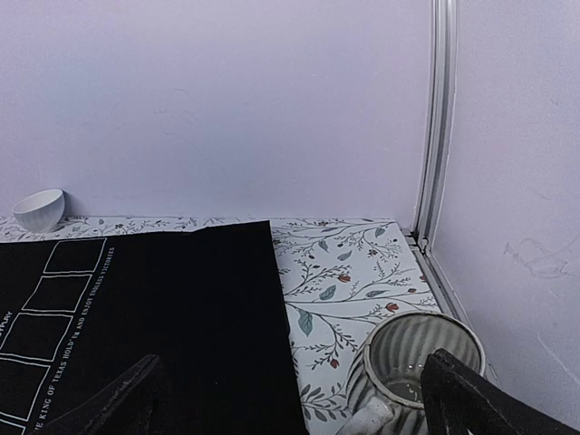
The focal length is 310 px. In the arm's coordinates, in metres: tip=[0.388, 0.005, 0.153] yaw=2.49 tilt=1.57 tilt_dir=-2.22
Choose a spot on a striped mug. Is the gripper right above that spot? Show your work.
Striped mug: at (387, 408)
Spot straight below the gripper: below the image
Offset right in the image ≈ 0.052 m
Offset up in the image ≈ 0.024 m
Image right, in the arm's axes = (cos(yaw), sin(yaw)) = (cos(2.49), sin(2.49)) = (-0.795, 0.606)
Image up, in the arm's axes = (-sin(yaw), cos(yaw)) = (-0.606, -0.795)
Move = offset right · image right + offset up · image up = 0.052 · (-0.795, 0.606) + 0.024 · (-0.606, -0.795) = (-0.056, 0.012) m
Goal = tip + move = (0.388, 0.005) + (-0.056, 0.012) = (0.332, 0.017) m
Length of the move = √((-0.056)² + 0.012²) = 0.057 m
Lined up (within 0.02 m)? 0.057 ≥ 0.02, so no
